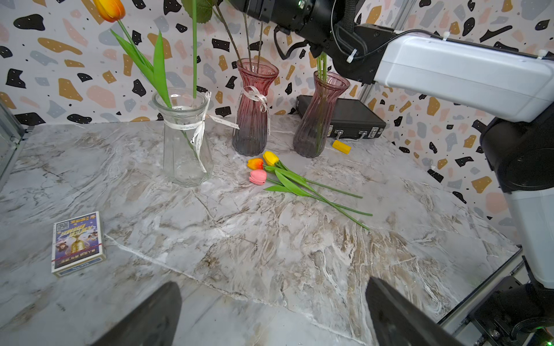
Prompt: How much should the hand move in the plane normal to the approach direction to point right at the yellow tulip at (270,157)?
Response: Left 0.008 meters, down 0.091 meters.

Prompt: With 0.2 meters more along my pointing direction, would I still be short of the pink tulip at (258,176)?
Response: Yes.

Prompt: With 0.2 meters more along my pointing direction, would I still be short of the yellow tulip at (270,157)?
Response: Yes.

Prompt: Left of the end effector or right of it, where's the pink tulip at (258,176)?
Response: Left.

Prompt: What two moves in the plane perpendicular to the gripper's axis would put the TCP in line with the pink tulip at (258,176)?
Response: Left 0.036 meters, down 0.116 meters.

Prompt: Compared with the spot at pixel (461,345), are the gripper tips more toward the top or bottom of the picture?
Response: Top.

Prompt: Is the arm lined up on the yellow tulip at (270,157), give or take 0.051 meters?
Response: No.

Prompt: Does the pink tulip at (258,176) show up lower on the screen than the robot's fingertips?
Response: No.

